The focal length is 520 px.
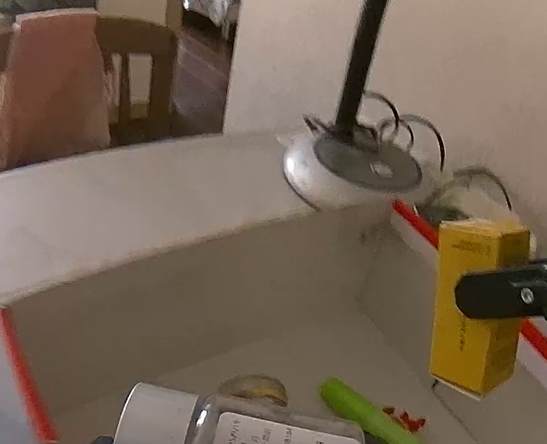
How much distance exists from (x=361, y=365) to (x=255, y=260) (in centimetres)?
12.1

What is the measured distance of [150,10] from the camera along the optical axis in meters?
1.941

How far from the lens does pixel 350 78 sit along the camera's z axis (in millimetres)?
562

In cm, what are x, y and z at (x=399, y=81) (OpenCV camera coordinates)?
(19.2, -22.0, 77.6)

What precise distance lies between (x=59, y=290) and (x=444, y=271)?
187 millimetres

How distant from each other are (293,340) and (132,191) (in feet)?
0.757

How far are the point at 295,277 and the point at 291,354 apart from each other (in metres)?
0.058

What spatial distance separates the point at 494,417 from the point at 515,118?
438 mm

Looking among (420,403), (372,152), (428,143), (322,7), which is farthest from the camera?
(322,7)

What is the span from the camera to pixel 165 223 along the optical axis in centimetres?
47.8

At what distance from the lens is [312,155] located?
0.567 meters

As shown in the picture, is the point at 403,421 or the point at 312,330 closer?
the point at 403,421

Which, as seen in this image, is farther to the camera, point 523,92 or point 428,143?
point 428,143

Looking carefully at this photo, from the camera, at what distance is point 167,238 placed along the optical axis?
459mm

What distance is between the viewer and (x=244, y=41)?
1.084m

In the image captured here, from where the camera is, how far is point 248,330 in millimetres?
365

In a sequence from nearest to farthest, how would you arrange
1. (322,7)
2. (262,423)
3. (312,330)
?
1. (262,423)
2. (312,330)
3. (322,7)

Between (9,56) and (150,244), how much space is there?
1.987 ft

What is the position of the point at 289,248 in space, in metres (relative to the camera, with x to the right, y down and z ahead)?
(0.010, 0.017, 0.343)

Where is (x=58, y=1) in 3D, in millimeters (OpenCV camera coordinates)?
(-698, -779, 1577)

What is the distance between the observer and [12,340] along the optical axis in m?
0.221

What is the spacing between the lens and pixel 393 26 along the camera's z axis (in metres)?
0.758

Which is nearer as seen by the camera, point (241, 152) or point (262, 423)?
point (262, 423)
